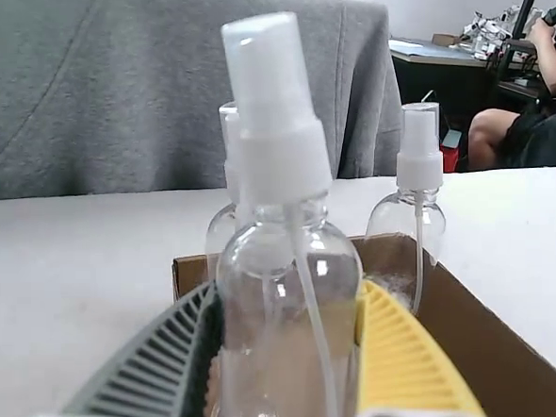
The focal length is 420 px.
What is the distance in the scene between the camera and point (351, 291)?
0.375ft

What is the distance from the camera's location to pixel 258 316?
0.111 metres

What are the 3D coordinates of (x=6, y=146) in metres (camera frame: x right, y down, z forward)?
(-0.245, -0.056, 0.380)

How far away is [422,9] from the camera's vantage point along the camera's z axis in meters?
2.050

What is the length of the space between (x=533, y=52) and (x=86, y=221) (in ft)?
5.130

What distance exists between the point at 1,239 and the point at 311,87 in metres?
0.311

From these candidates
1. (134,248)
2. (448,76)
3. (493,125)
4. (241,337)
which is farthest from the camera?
(448,76)

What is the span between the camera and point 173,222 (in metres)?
0.384

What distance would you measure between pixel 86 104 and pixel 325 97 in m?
0.235

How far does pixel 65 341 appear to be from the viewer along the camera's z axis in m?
0.255

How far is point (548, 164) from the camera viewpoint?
1192 mm

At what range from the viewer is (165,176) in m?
0.437

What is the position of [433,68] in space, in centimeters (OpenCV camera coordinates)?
(62.9, -56.4, 172.6)

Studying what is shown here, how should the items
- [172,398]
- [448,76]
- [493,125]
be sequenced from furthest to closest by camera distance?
[448,76] > [493,125] > [172,398]

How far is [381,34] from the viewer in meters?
0.450

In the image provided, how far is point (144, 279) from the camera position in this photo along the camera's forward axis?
0.312m

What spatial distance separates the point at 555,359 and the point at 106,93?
39.4 cm

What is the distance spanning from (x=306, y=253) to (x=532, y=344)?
0.832ft

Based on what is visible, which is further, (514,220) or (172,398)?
(514,220)

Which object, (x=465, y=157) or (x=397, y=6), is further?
(x=397, y=6)

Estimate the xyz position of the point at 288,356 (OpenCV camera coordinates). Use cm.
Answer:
(0.3, 3.9, 11.3)

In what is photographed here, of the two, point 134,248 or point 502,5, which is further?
point 502,5

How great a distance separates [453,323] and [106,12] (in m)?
0.340
